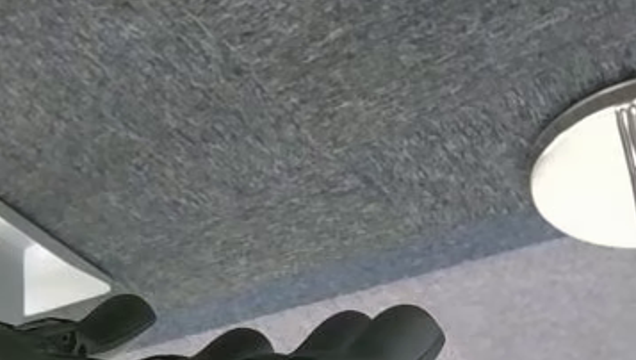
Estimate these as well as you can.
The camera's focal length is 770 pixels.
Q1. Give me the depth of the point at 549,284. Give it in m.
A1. ~1.343 m

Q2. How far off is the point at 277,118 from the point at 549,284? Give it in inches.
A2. ~23.4 in

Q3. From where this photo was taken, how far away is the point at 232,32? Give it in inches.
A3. ~36.9 in

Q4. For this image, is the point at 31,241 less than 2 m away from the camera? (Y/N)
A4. Y

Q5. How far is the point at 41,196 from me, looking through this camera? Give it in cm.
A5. ~120.4 cm

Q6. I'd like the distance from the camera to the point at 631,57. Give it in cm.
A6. ~96.1 cm

